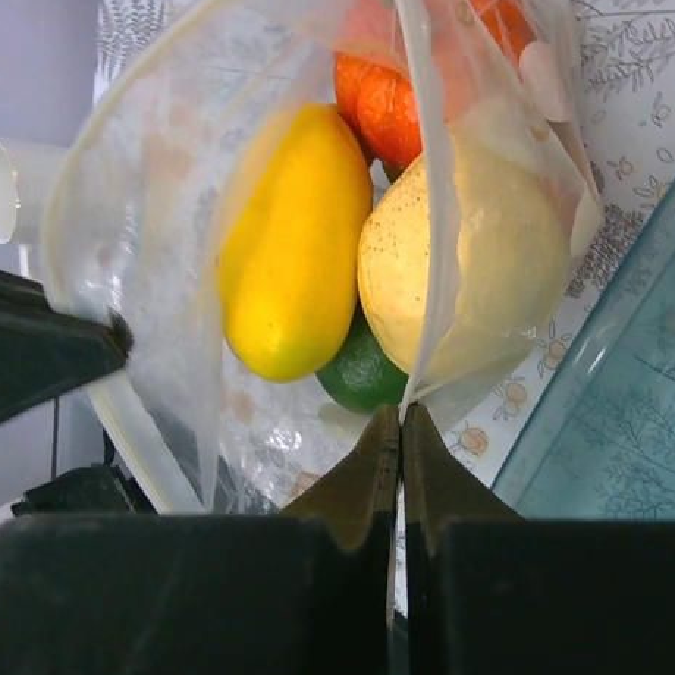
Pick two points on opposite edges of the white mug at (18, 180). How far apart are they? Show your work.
Real size ≈ 8.3 cm
Edge pixels: (9, 242), (24, 141)
Apparent size = √((24 − 9)² + (242 − 141)²) = 102 px
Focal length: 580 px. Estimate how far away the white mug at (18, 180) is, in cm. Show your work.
Depth = focal length × real size ÷ apparent size = 580 × 8.3 ÷ 102 = 47.2 cm
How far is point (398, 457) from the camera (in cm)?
10.8
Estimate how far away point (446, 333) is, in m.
0.160
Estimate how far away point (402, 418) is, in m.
0.131
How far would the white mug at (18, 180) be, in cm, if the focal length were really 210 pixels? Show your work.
Depth = focal length × real size ÷ apparent size = 210 × 8.3 ÷ 102 = 17.1 cm
